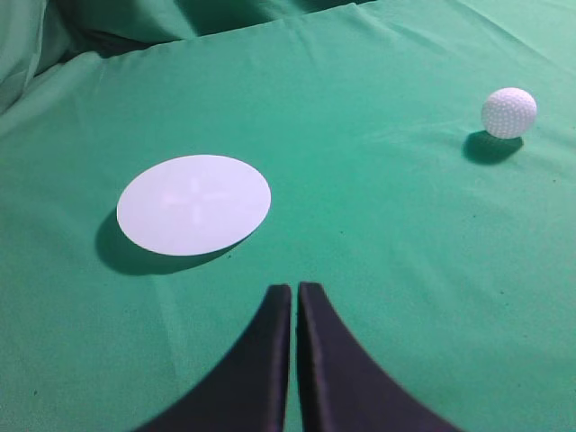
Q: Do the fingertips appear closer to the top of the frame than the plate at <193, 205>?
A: No
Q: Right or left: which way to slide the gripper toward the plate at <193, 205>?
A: Left
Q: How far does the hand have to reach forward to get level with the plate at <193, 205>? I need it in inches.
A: About 8.7 inches
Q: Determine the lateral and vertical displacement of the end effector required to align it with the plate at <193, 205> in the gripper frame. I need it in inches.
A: Left: 3.1 inches; down: 2.2 inches
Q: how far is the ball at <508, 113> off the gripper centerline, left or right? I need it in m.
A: Right: 0.166 metres
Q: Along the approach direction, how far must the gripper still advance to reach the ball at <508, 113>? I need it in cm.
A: About 24.5 centimetres
